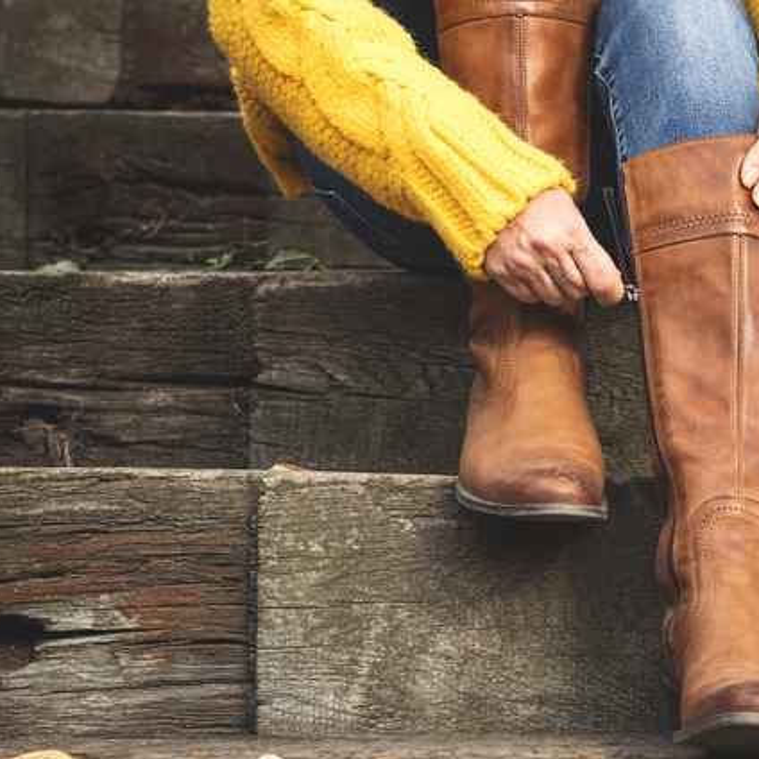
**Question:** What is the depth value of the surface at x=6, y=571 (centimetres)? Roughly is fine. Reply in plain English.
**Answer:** The surface at x=6, y=571 appears at a camera distance of 119 centimetres.

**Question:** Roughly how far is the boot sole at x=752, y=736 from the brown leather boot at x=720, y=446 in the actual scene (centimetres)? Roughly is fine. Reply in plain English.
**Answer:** The boot sole at x=752, y=736 and the brown leather boot at x=720, y=446 sit about 20 centimetres from each other.

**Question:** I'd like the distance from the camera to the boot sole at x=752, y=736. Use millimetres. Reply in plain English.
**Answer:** The z-distance from the camera to the boot sole at x=752, y=736 is 1024 millimetres.

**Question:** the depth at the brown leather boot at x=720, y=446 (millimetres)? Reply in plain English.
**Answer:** The z-distance from the camera to the brown leather boot at x=720, y=446 is 1121 millimetres.

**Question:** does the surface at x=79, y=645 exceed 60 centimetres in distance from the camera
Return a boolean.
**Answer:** true

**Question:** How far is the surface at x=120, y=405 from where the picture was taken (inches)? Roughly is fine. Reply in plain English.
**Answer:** Looking through the camera, the surface at x=120, y=405 is about 56 inches away.

